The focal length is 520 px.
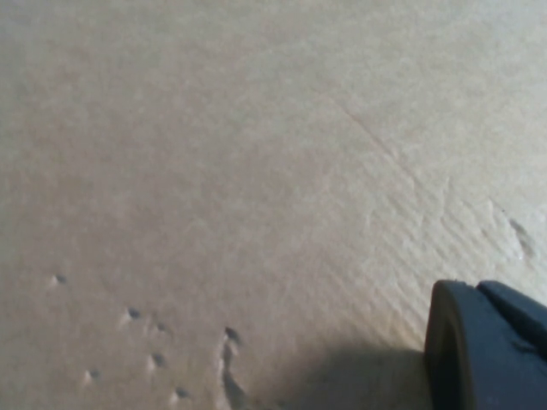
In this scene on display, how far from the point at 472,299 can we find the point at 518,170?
89 mm

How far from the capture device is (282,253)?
136 millimetres

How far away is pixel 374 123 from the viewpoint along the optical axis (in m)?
0.17

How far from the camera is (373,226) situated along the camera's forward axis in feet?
0.49

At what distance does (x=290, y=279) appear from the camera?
131 millimetres

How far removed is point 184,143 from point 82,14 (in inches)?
2.44

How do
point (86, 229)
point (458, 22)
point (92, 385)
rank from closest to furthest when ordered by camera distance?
point (92, 385), point (86, 229), point (458, 22)

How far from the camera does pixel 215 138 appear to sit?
0.507 feet

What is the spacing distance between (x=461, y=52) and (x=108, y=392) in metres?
0.18

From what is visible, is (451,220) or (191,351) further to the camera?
(451,220)

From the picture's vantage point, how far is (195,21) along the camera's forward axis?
0.18 m

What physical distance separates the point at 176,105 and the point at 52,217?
2.04 inches

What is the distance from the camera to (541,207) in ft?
0.56

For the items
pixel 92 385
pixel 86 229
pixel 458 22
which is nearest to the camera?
pixel 92 385

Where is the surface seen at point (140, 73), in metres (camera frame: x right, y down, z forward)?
(-0.041, -0.041, 0.163)

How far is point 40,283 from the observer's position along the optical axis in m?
0.12

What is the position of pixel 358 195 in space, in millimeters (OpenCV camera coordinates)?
(25, -3, 154)

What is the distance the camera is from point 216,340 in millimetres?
118

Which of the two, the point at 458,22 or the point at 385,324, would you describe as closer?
the point at 385,324

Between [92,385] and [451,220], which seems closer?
[92,385]

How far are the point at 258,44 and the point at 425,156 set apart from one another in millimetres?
70

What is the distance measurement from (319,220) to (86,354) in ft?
0.23

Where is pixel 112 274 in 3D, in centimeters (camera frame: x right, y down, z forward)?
(-3.8, 1.6, 12.2)
